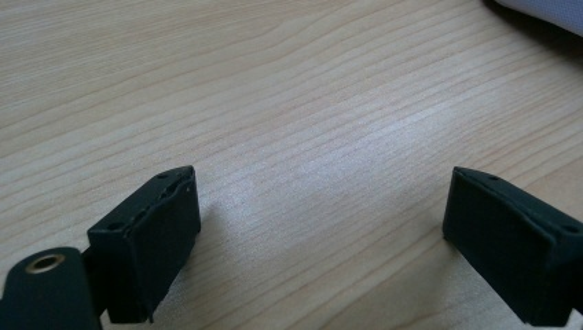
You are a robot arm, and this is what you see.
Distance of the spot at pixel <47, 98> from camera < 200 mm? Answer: yes
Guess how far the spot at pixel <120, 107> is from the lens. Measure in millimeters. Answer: 126 mm
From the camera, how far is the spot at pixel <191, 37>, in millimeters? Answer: 146 mm
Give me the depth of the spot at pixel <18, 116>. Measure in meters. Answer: 0.124 m
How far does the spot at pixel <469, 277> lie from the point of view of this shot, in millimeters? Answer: 94 mm
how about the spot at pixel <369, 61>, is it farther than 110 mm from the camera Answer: yes
